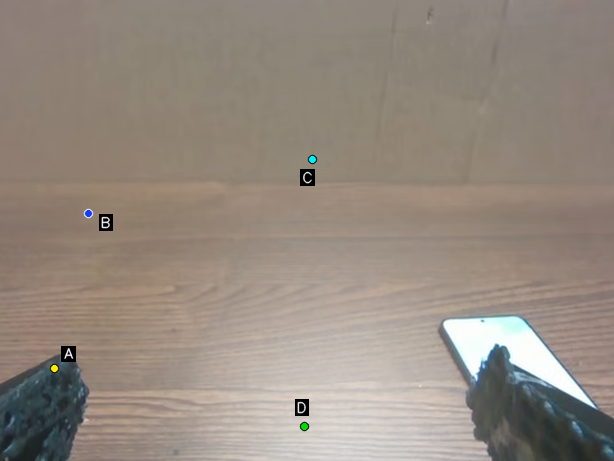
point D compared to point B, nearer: point D
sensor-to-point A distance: 0.082 metres
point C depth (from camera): 0.612 metres
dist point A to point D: 0.220 metres
